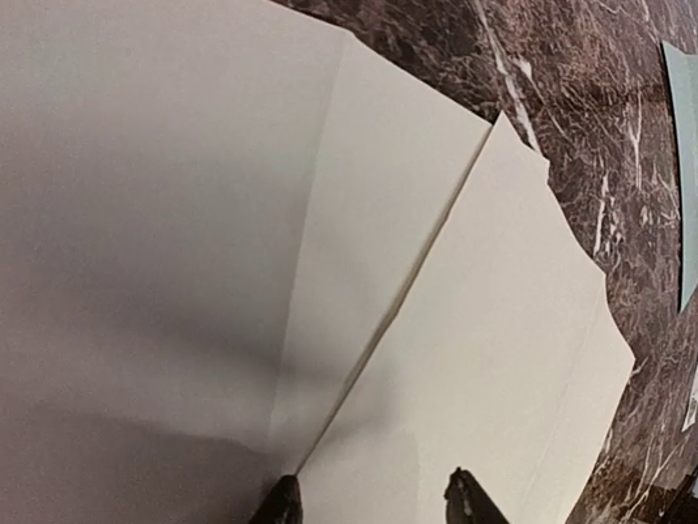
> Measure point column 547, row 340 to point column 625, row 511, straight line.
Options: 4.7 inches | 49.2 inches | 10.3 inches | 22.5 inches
10.3 inches
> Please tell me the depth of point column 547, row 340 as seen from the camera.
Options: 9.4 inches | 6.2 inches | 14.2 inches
6.2 inches
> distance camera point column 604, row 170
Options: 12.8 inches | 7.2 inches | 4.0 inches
7.2 inches
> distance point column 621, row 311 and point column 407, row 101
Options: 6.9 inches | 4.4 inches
6.9 inches
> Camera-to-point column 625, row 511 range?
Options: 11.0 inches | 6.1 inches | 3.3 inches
11.0 inches
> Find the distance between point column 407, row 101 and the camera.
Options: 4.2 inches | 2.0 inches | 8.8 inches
4.2 inches
